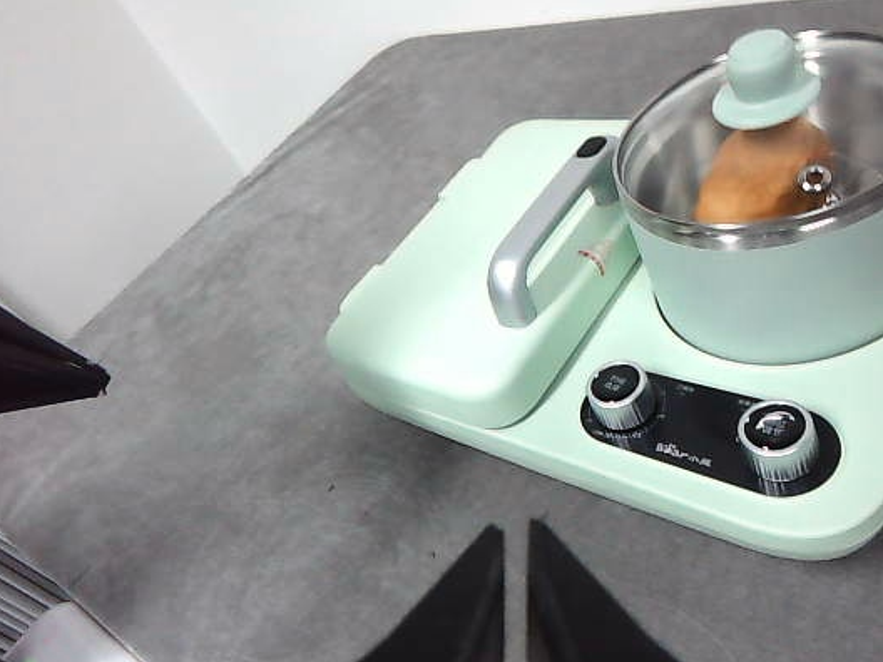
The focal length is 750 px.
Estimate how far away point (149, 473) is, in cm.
62.5
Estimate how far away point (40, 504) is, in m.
0.655
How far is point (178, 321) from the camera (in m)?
0.775
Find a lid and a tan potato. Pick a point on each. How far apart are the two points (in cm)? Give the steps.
Lid: pixel (872, 91), depth ≈ 36.5 cm
Tan potato: pixel (750, 186), depth ≈ 36.2 cm
Offset in the image plane ≈ 7.6 cm
Depth offset = 36.5 − 36.2 = 0.3 cm
Straight-line distance = √(offset in the image plane² + depth offset²) = √(7.6² + 0.3²) = 7.6 cm
